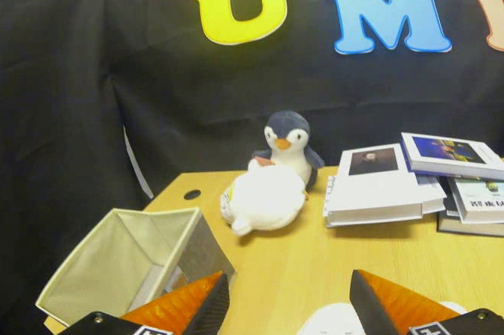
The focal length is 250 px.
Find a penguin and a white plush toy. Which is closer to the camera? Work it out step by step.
Penguin: at (290, 153), depth ≈ 56.6 cm
White plush toy: at (263, 198), depth ≈ 47.7 cm
Comparison: 47.7 < 56.6
Closer to the camera: white plush toy
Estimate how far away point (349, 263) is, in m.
0.394
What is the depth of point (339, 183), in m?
0.499
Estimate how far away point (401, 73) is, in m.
0.602
